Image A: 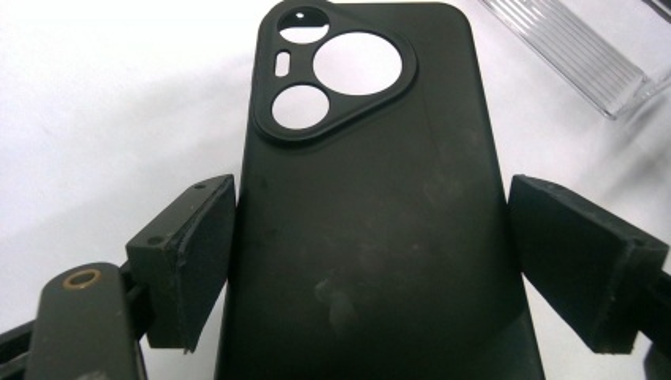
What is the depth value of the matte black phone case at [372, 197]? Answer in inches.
about 3.4 inches
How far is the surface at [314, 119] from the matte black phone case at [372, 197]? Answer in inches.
about 5.1 inches
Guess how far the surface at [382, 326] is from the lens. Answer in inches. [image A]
about 3.0 inches
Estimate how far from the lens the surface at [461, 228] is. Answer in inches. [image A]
about 3.3 inches
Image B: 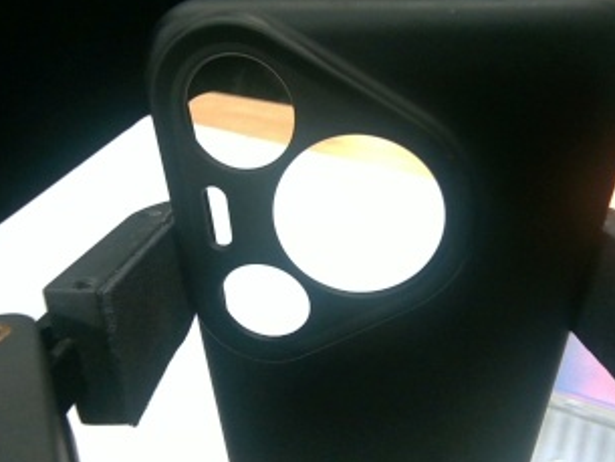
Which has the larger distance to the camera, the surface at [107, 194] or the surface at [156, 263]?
the surface at [107, 194]
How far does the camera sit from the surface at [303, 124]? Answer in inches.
about 2.9 inches
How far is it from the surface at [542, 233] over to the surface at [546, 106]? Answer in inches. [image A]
about 9.2 inches
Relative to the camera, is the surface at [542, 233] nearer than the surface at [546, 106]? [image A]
yes
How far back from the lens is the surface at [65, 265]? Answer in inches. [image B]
about 18.5 inches
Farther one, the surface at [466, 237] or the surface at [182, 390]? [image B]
the surface at [182, 390]
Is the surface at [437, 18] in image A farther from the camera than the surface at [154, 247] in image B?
yes
